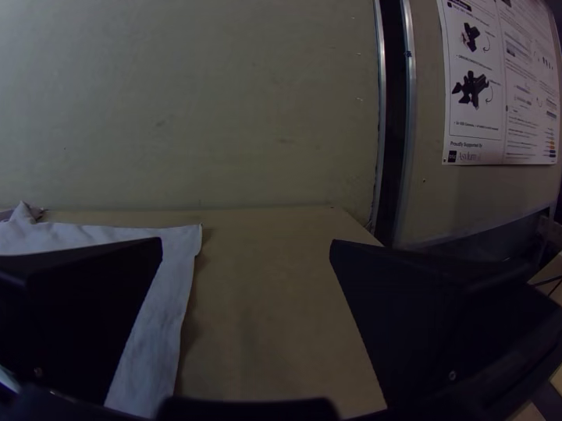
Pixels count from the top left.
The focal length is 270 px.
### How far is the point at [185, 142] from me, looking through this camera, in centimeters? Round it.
51

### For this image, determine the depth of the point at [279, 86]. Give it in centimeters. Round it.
51

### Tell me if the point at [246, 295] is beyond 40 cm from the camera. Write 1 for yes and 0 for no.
0

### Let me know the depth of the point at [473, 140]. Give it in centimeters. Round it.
64

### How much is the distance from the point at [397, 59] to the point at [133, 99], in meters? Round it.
0.61

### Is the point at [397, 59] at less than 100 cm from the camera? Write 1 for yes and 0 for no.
1

